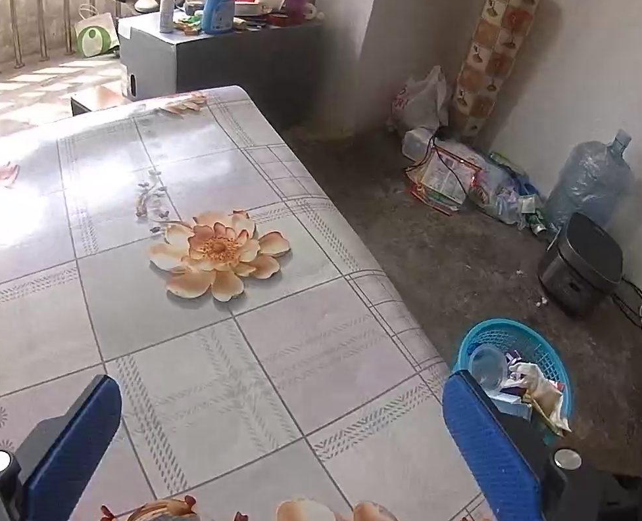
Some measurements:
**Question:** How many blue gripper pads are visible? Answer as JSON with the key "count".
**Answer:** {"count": 2}

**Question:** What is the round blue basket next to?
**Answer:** The round blue basket is on the floor next to the table.

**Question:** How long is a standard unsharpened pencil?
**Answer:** A standard unsharpened pencil is about 19 cm (7.5 inches) long.

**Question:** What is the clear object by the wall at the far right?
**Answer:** It is a large, clear bluish plastic water bottle.

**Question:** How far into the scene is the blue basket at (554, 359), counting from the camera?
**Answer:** Around 66.8 centimeters.

